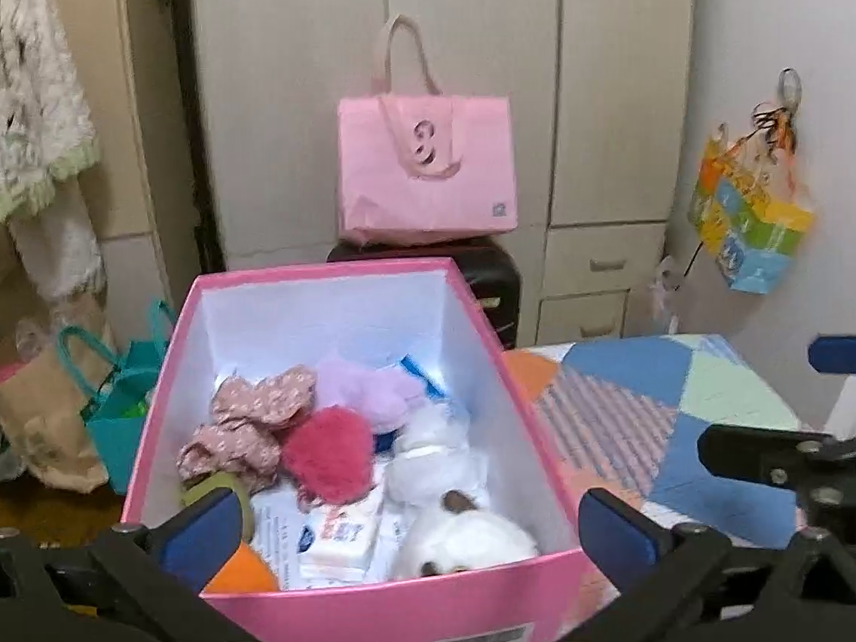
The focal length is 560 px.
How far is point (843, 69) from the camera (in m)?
0.621
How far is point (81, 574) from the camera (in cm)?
7.8
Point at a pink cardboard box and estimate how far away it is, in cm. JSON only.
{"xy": [253, 325], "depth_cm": 44.5}
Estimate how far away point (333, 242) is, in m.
1.123
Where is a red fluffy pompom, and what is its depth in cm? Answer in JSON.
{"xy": [328, 450], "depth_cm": 33.9}
